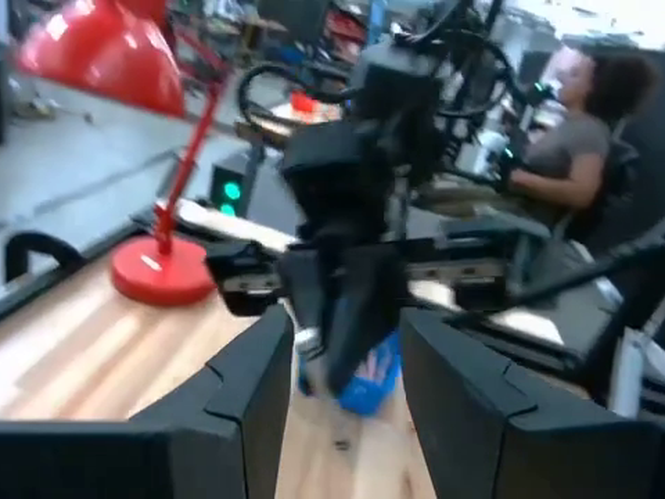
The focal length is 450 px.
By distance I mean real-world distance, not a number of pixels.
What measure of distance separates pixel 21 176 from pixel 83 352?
2.746 meters

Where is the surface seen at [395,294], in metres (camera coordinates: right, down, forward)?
(0.035, 0.025, 0.255)

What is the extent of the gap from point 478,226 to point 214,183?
6.862ft

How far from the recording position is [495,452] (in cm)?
6.3

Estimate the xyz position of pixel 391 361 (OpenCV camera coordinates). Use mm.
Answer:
(74, 142, 574)

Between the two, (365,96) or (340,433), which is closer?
(365,96)

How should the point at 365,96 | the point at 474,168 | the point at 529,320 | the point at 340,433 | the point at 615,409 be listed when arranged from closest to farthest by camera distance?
the point at 365,96, the point at 340,433, the point at 615,409, the point at 529,320, the point at 474,168

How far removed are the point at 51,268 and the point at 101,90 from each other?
0.353 meters

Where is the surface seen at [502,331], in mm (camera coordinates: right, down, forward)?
(264, 129, 713)

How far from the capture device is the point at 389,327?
25.5 cm

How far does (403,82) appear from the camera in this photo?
0.921 feet

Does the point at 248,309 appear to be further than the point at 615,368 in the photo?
No

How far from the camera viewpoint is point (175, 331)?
0.533 metres

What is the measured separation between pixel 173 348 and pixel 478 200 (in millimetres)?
1594

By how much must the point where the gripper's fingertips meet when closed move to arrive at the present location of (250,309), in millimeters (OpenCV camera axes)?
(-63, 22, 203)

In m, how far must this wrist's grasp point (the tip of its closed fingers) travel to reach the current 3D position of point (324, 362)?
0.112

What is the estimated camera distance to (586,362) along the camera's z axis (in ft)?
2.146

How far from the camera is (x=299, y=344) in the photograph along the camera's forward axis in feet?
0.728

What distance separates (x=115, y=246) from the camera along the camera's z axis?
0.651m

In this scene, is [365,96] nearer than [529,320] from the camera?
Yes

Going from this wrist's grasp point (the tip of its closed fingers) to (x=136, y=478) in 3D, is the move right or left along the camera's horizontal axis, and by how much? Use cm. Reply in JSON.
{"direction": "left", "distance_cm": 2.0}

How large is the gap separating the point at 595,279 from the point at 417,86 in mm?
456

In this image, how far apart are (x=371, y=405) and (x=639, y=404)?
1.443 feet

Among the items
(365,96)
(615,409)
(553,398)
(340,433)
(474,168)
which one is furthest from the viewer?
(474,168)

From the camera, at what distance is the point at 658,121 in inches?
134.43

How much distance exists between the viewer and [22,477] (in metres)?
0.033

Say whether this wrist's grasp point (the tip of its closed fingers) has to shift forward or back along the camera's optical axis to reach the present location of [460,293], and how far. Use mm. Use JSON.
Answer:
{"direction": "forward", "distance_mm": 159}
